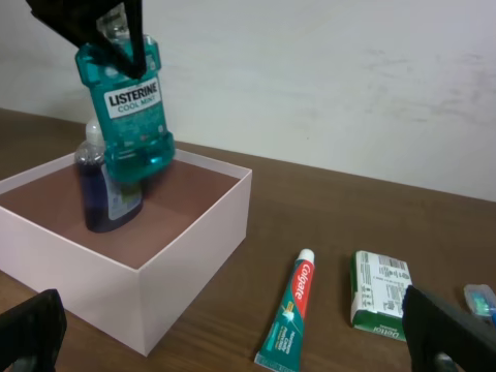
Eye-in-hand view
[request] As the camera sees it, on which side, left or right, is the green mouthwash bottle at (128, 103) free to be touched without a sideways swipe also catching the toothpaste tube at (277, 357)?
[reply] Left
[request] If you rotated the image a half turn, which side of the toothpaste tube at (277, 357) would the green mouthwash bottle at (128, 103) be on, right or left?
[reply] Right
